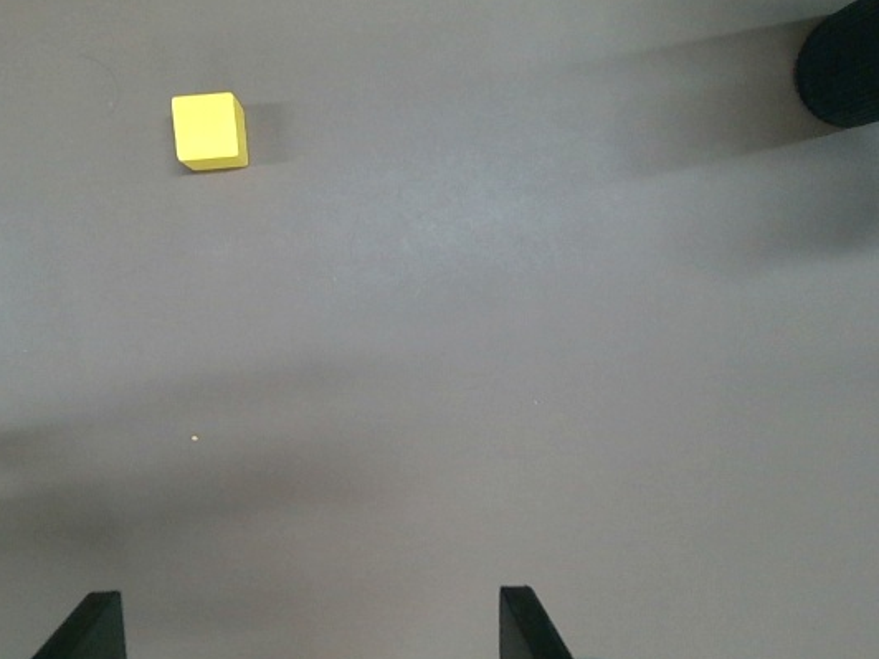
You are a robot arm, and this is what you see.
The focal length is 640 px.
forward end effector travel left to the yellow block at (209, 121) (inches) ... 14.3
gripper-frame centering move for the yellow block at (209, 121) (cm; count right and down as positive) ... [-10.0, -21.2]
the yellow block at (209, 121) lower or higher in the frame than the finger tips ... higher
